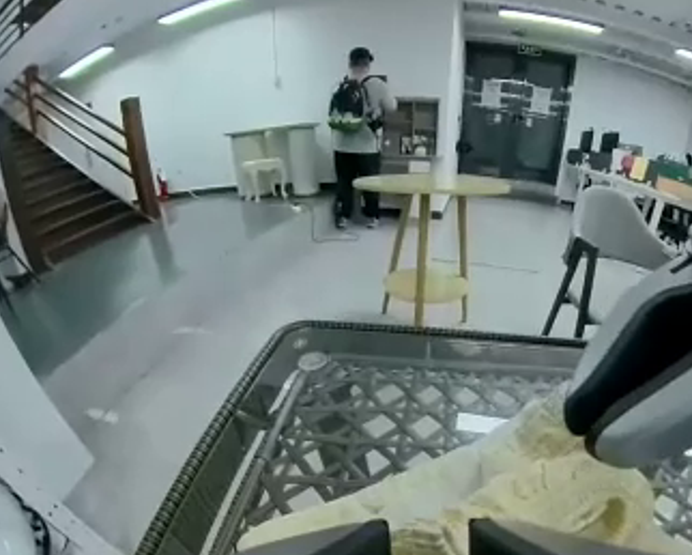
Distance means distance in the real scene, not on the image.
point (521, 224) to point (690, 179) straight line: 5.9 feet.
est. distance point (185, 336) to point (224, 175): 10.4 feet.
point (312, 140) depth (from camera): 12.0 feet.
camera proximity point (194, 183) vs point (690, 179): Point (690, 179).
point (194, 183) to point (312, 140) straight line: 6.3 feet.
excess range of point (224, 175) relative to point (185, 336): 8.6 feet.
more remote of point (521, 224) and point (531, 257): Point (521, 224).
